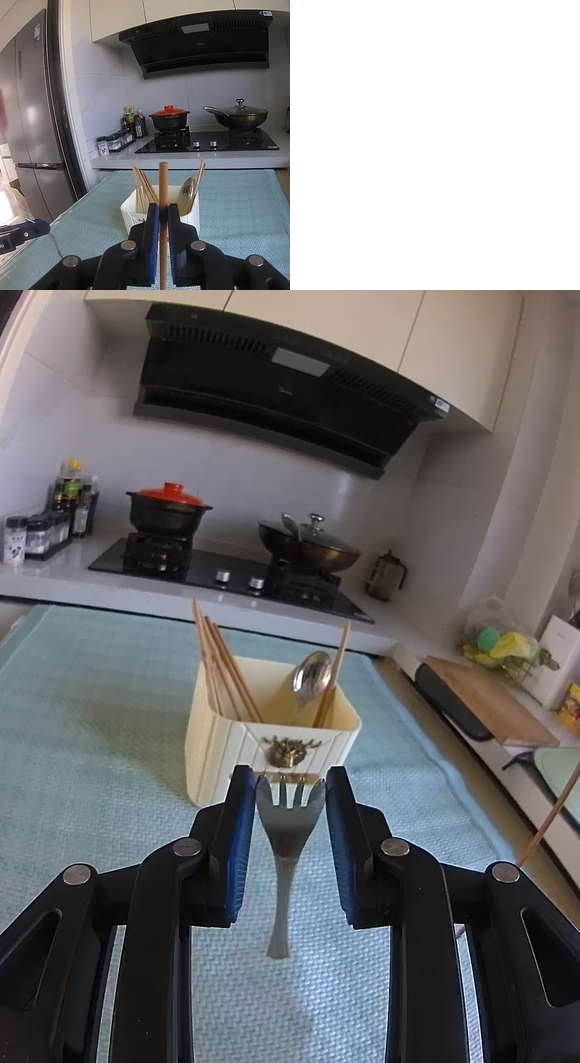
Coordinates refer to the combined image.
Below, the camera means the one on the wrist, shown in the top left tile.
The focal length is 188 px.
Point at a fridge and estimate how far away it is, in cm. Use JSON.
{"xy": [34, 100], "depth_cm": 96.6}
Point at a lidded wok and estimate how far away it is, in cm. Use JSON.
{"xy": [236, 116], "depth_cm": 86.3}
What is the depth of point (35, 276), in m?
0.326
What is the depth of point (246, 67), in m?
1.031
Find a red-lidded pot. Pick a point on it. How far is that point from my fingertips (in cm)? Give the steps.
Where the fingertips would meet: at (163, 210), depth ≈ 12.9 cm
Red-lidded pot: at (170, 118), depth ≈ 105.2 cm
Ahead = object depth − fingertip depth = 105.2 − 12.9 = 92.3 cm
Right of the fingertips ≈ 4.5 cm
Down from the fingertips ≈ -26.4 cm
Distance = √(ahead² + right² + down²) = √(92.3² + 4.5² + (-26.4)²) = 96.1 cm
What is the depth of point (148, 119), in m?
1.444
